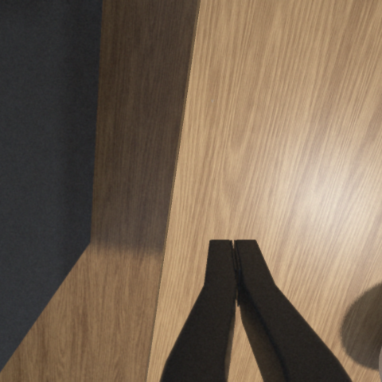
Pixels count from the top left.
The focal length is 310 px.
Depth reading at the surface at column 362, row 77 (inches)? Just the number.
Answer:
8.5
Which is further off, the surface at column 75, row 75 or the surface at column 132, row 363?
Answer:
surface at column 132, row 363
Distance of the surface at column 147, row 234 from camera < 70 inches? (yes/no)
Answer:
Yes
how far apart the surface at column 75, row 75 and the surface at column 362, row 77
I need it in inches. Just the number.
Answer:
23.7
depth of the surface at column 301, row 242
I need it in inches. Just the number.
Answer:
10.2
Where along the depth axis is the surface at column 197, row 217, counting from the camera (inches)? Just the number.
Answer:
10.0
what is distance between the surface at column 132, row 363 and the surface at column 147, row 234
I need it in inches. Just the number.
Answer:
20.8
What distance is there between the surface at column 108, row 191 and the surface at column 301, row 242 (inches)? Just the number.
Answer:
29.0
